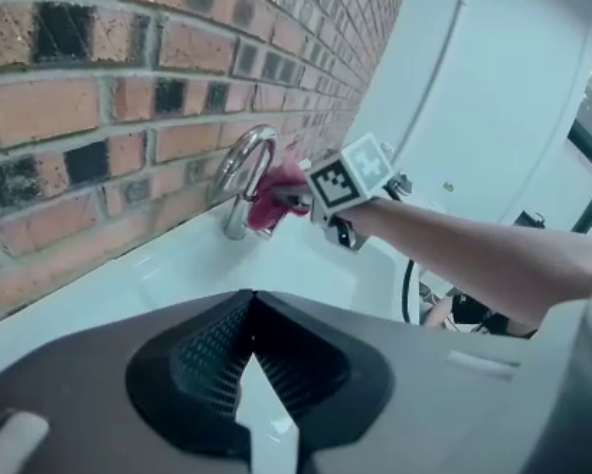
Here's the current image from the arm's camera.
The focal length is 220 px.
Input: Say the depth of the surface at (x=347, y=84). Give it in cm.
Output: 76.6
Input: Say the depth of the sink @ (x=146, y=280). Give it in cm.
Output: 28.3
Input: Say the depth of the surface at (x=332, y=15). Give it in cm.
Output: 34.2
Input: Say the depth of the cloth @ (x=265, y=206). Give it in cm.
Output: 39.1
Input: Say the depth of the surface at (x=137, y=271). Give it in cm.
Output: 27.6
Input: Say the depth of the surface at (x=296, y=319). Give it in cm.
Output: 8.8
